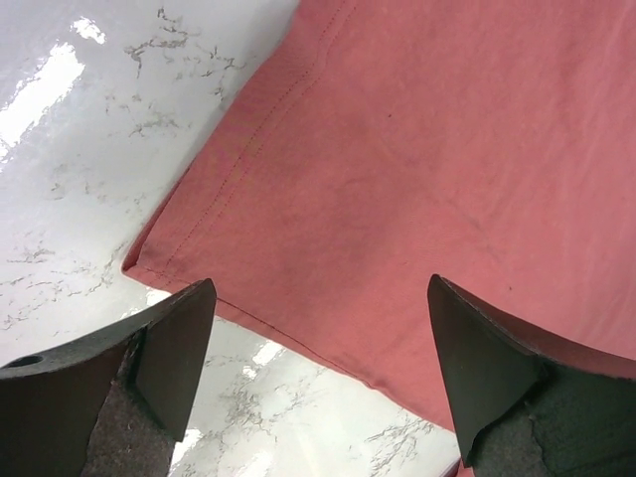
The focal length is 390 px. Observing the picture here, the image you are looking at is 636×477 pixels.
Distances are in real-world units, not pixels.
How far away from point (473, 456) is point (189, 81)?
0.560ft

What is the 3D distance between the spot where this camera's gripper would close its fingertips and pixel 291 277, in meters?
0.07

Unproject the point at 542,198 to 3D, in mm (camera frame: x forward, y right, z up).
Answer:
(288, 163, 31)

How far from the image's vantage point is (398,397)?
0.31 m

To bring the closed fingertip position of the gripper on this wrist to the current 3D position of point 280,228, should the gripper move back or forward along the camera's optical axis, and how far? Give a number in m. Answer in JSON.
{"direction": "forward", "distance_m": 0.059}

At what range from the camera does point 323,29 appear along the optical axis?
0.586ft

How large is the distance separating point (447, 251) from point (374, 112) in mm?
114

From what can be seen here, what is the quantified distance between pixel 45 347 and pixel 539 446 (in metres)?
0.20

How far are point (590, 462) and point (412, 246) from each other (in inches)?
7.57

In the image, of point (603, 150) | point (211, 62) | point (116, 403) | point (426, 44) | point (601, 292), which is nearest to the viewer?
point (116, 403)

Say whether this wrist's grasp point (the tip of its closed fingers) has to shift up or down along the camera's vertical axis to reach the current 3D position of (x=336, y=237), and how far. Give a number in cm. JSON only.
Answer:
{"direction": "up", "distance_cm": 2.1}

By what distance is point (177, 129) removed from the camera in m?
0.17

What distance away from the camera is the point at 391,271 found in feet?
0.83

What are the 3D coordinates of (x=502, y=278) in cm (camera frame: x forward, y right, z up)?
(30.4, 14.0, -3.0)

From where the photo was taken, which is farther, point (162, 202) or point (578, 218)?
point (578, 218)

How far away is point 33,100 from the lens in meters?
0.14

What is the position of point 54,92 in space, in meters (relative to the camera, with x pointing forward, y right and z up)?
(0.147, -0.103, 0.056)

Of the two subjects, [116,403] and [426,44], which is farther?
[426,44]

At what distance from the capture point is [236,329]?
221mm

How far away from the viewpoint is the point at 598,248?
34.7 cm

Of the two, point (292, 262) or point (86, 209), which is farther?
point (292, 262)

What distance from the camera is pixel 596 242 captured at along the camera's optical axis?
34.2 cm

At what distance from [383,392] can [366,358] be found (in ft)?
0.14

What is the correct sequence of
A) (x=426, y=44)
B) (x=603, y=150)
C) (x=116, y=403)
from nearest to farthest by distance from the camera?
(x=116, y=403)
(x=426, y=44)
(x=603, y=150)

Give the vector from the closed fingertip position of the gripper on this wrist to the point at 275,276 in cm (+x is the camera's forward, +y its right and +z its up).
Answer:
(6.9, -2.5, -0.2)

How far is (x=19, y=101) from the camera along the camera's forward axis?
14.4 cm

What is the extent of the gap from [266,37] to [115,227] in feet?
0.35
